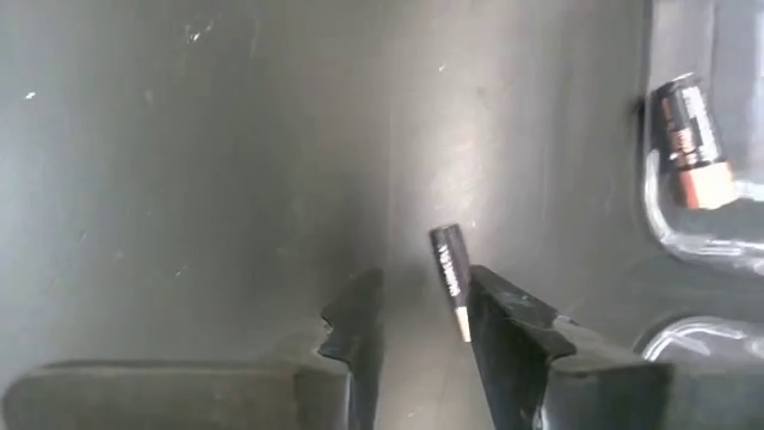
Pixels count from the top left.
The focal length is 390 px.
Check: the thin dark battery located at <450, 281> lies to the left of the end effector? no
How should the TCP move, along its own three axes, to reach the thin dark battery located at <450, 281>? 1.4 cm to the right, 2.1 cm down and 3.7 cm forward
